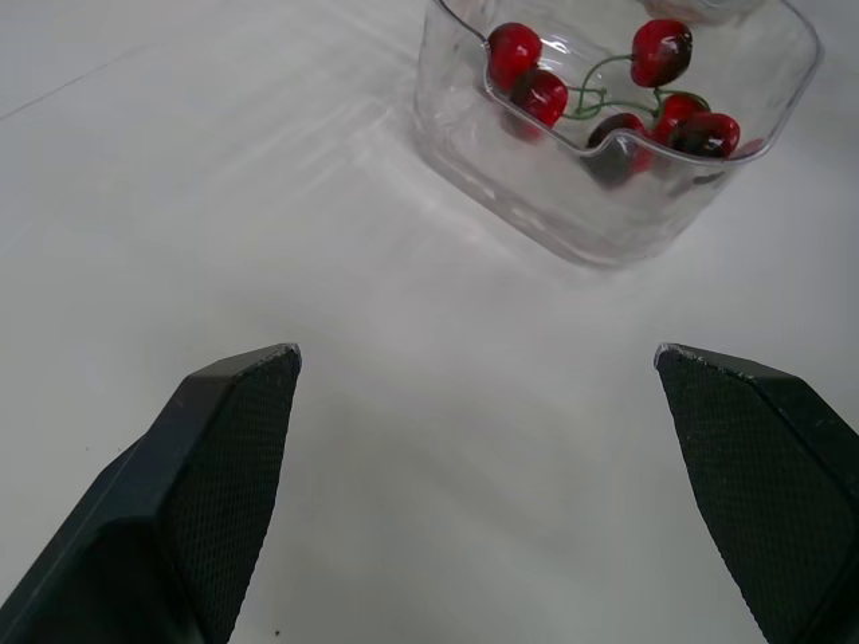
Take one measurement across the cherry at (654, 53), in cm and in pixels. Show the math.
Real size ≈ 2.8 cm
Edge pixels: (632, 53), (690, 53)
Apparent size = 690 − 632 = 58 px
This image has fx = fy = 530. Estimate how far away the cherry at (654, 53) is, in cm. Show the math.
Distance from the camera = focal length × real size ÷ apparent size = 530 × 2.8 ÷ 58 = 25.6 cm
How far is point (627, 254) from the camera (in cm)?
23.7
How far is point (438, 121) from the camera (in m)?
0.24
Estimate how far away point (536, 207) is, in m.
0.24
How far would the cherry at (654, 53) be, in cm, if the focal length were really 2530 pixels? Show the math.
Distance from the camera = focal length × real size ÷ apparent size = 2530 × 2.8 ÷ 58 = 122.1 cm
